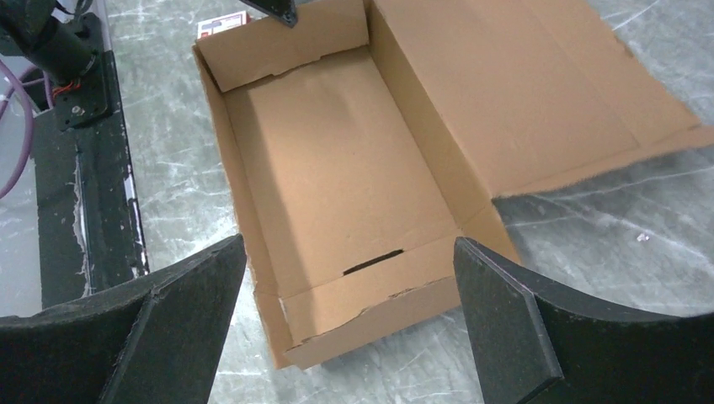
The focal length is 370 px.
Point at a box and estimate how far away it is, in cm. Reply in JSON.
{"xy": [337, 168], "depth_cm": 38.7}
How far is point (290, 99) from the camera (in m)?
0.421
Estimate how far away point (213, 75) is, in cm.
40.2
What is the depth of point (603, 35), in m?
0.359
